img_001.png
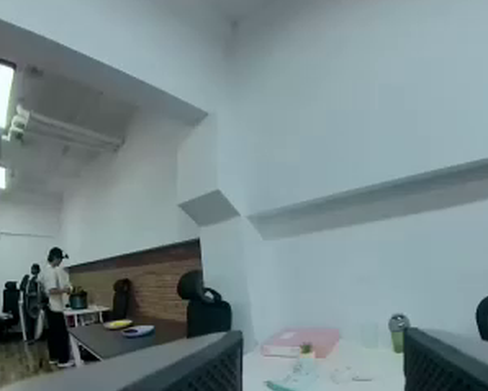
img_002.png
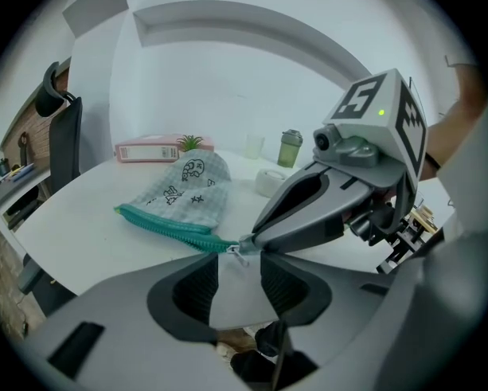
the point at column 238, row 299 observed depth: 3 inches
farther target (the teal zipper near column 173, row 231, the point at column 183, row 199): the point at column 183, row 199
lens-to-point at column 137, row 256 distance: 4 inches
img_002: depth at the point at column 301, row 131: 25 inches
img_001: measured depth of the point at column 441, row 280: 32 inches
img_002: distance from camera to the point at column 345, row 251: 6 inches
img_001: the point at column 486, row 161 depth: 26 inches
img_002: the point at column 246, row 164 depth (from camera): 17 inches
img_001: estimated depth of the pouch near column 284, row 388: 26 inches
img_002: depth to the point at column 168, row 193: 7 inches
